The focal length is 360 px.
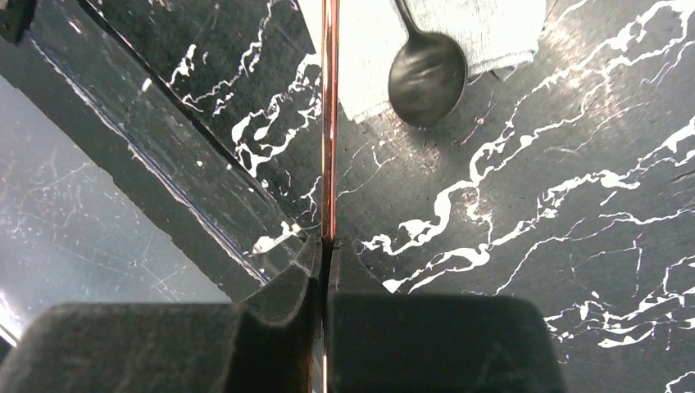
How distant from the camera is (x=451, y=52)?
0.633 feet

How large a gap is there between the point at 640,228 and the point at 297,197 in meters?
0.238

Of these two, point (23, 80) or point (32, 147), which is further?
point (32, 147)

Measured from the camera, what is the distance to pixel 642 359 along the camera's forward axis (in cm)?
25.9

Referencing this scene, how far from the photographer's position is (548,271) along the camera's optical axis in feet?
0.833

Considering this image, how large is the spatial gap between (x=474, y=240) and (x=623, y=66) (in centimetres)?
13.7

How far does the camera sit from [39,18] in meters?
0.300

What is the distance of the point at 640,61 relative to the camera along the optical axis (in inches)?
7.54

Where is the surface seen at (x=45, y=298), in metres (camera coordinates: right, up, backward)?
(-0.416, -0.135, -0.482)

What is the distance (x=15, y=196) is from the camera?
0.409 metres

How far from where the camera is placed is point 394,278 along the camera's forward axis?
0.296 m

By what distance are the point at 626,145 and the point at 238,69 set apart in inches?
10.29

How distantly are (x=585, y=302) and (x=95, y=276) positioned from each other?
0.505 metres

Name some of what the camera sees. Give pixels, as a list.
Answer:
- thin copper utensil (330,123)

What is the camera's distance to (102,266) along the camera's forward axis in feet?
1.346

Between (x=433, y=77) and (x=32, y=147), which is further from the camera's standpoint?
(x=32, y=147)

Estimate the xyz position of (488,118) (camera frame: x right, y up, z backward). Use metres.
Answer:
(0.090, 0.052, -0.226)
